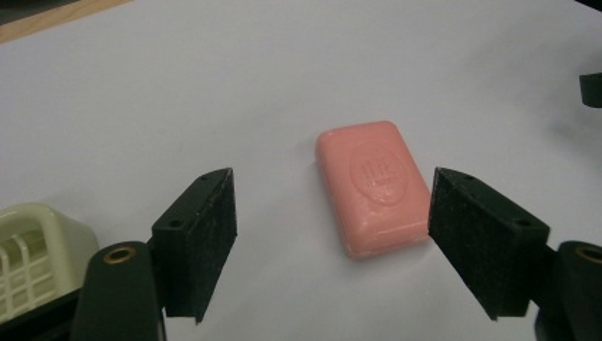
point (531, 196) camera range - 19.8cm
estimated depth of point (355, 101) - 23.9cm
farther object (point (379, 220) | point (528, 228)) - point (379, 220)
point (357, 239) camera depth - 15.8cm
